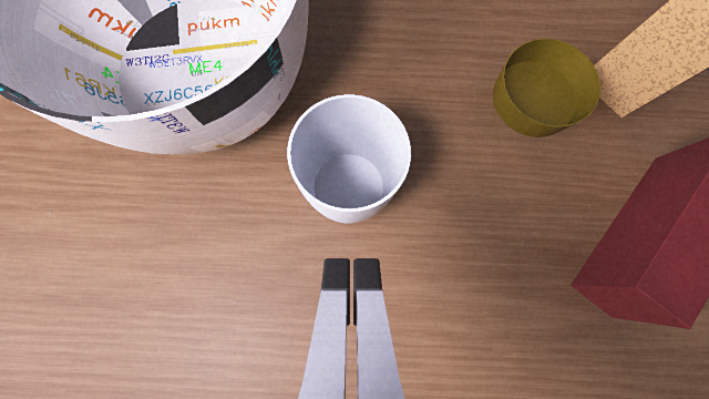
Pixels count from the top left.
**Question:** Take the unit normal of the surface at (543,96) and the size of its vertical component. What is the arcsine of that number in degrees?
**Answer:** about 90 deg

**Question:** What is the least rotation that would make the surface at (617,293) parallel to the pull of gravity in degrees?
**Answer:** about 0 deg

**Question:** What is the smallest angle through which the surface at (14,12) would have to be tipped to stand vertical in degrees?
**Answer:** about 7 deg

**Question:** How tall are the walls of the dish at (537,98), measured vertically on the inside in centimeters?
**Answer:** about 3.0 centimeters

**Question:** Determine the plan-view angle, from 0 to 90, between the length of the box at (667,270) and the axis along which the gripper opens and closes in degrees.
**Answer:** about 50 deg

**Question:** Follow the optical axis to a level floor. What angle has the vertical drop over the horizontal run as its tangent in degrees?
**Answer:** about 78 deg

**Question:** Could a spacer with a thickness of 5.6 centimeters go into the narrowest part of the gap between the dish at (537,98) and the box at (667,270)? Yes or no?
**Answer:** yes

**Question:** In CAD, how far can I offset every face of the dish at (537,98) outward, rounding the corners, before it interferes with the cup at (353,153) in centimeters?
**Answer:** about 12.6 centimeters

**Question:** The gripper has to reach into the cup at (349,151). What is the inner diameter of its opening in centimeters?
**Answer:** about 7.9 centimeters

